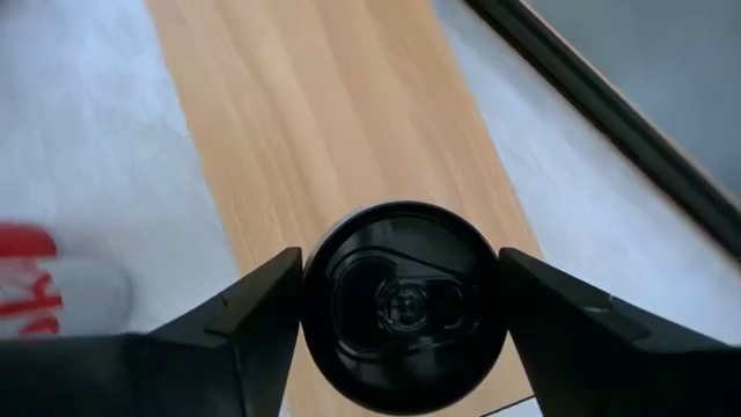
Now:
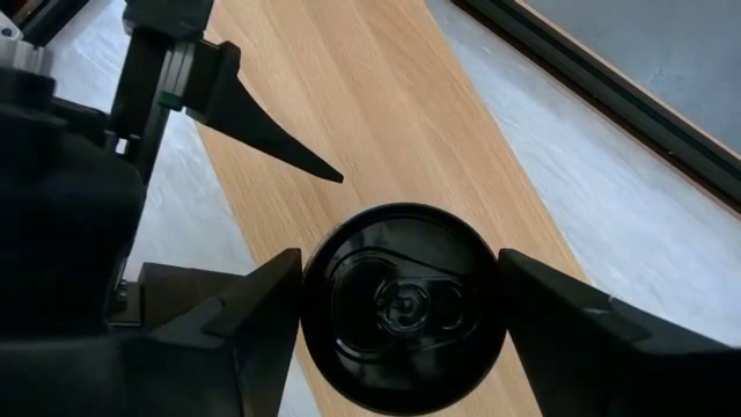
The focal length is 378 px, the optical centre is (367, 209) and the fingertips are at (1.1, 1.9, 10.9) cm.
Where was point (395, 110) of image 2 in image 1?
[383, 95]
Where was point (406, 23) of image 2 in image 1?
[406, 10]
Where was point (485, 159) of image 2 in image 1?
[467, 150]
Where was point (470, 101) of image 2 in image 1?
[458, 91]
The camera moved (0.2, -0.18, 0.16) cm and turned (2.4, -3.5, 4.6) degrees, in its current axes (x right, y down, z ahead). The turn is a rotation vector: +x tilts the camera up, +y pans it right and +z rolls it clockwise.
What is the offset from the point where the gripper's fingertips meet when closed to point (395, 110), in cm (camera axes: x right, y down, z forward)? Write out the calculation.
Same point in image 1: (383, 95)
Lens distortion: small
Corrected for the turn = (383, 95) rotated by (-2.4, 3.5, -4.6) degrees = (397, 110)
Disparity in x = 397 - 395 = 2 px, too small to triangulate
Depth by eye ≈ 27.2 cm
Right of the camera = (x - centre x) · depth / focal length = (395 - 367) · 27.2 / 378 = 2.0 cm
Down from the camera = (y - centre y) · depth / focal length = (110 - 209) · 27.2 / 378 = -7.1 cm
Offset = (right, down, depth) - fingertips = (2.0, -7.1, 27.2) - (1.1, 1.9, 10.9) = (0.9, -9.0, 16.3) cm
Between the fingers? no
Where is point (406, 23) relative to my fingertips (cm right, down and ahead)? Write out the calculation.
Same point in image 1: (406, 10)
Lens distortion: small
Corrected for the turn = (406, 10) rotated by (-2.4, 3.5, -4.6) degrees = (413, 25)
Disparity in x = 413 - 406 = 7 px, too small to triangulate
Depth by eye ≈ 28.2 cm
Right of the camera = (x - centre x) · depth / focal length = (406 - 367) · 28.2 / 378 = 2.9 cm
Down from the camera = (y - centre y) · depth / focal length = (23 - 209) · 28.2 / 378 = -13.9 cm
Offset = (right, down, depth) - fingertips = (2.9, -13.9, 28.2) - (1.1, 1.9, 10.9) = (1.8, -15.8, 17.3) cm
Between the fingers? no
